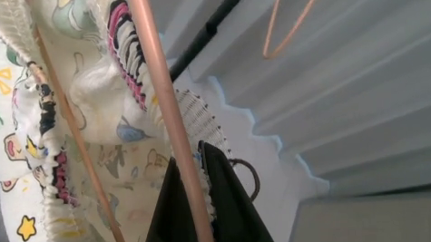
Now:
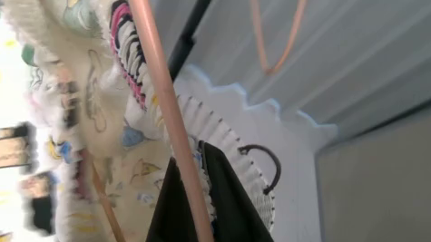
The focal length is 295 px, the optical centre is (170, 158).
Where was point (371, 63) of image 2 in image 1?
[380, 132]
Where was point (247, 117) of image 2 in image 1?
[248, 144]
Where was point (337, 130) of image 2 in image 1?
[329, 187]
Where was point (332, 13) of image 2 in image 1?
[358, 70]
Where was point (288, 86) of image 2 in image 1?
[297, 128]
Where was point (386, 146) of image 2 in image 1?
[368, 214]
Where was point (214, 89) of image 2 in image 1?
[227, 106]
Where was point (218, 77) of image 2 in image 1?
[233, 96]
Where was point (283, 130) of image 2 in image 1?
[278, 168]
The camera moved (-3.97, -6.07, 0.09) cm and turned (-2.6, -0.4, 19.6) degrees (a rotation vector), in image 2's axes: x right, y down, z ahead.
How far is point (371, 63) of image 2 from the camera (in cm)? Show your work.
Match in image 1: (380, 132)
Lens distortion: small
With the camera's turn undone = (380, 132) rotated by (2.6, 0.4, -19.6) degrees = (362, 48)
Parallax in y = 48 - 63 = -15 px
Pixels from centre = 48 - 158 = -110 px
Depth = (focal length · move down - pixels from centre · move ahead) / parallax = (295 · (-6.07) - (-110) · 0.09) / (-15) = (-1790.65 - (-9.9)) / (-15) = -1780.75 / (-15) = 118.7 cm
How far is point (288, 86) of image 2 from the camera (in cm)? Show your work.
Match in image 1: (297, 128)
Lens distortion: small
With the camera's turn undone = (297, 128) rotated by (2.6, 0.4, -19.6) degrees = (281, 73)
Parallax in y = 73 - 86 = -13 px
Pixels from centre = 73 - 158 = -85 px
Depth = (focal length · move down - pixels from centre · move ahead) / parallax = (295 · (-6.07) - (-85) · 0.09) / (-13) = (-1790.65 - (-7.65)) / (-13) = -1783 / (-13) = 137.2 cm
